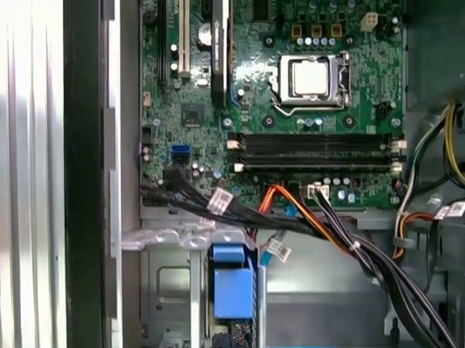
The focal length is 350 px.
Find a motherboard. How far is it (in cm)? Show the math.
Position in the image: (267, 92)
Edges: (142, 104), (402, 104)
Apparent span = 402 - 142 = 260 px
Physical span: about 24.3 cm
Distance = focal length * physical span / apparent span = 350 * 24.3 / 260 = 32.7 cm
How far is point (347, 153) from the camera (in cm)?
31.6
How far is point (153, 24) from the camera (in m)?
0.32
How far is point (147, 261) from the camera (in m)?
0.34
